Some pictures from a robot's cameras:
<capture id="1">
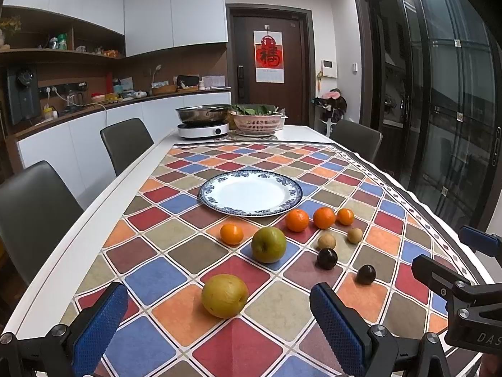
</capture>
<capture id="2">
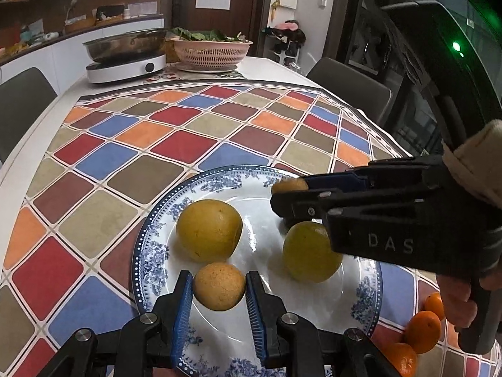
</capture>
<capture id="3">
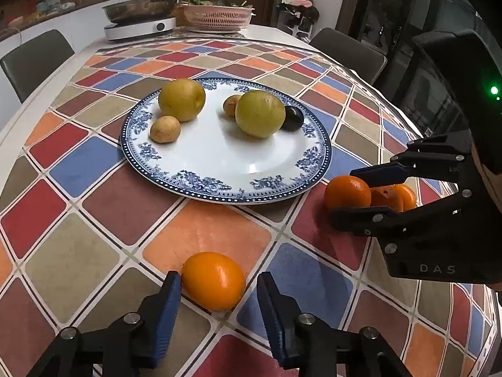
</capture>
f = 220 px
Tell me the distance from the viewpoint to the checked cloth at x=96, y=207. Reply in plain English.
From the viewpoint of this photo, the checked cloth at x=96, y=207 is 0.159 m away.
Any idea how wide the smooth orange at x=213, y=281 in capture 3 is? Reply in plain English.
Edge to edge, the smooth orange at x=213, y=281 in capture 3 spans 0.037 m.
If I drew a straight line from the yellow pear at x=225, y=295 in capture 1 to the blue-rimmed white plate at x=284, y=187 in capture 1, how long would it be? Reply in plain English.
The actual distance between the yellow pear at x=225, y=295 in capture 1 and the blue-rimmed white plate at x=284, y=187 in capture 1 is close to 0.336 m.
